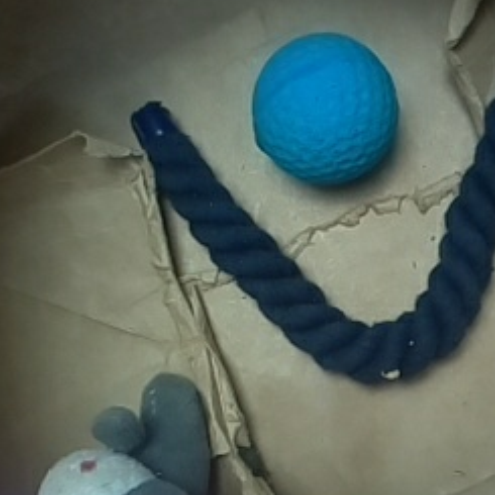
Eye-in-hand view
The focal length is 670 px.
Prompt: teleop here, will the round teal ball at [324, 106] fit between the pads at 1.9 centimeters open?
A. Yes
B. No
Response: B

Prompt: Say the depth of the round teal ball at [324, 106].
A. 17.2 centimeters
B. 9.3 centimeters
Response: A

